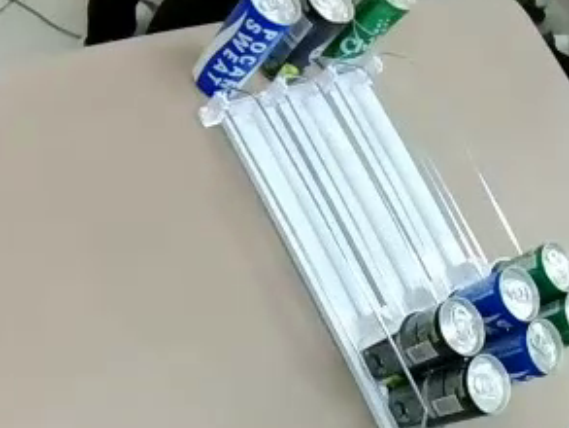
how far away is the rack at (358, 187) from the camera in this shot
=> Its depth is about 747 mm.
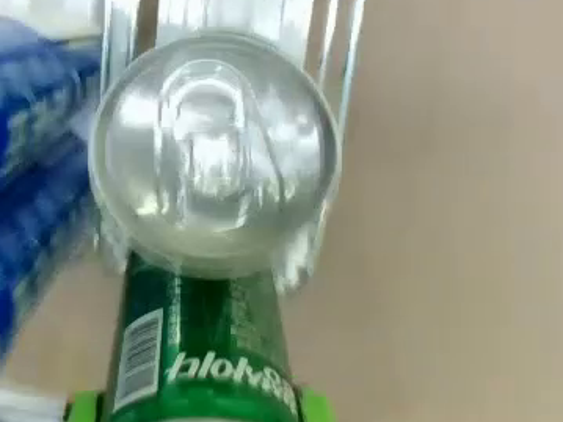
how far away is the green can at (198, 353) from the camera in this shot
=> Its depth is about 124 mm.
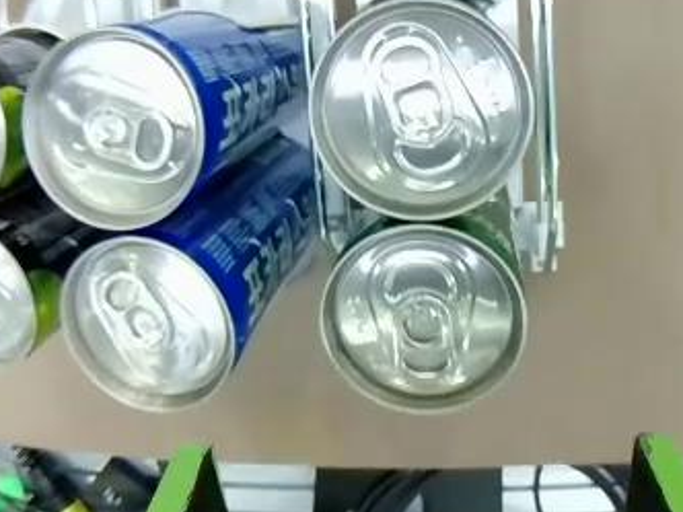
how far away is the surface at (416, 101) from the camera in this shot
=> Its depth is about 165 mm.
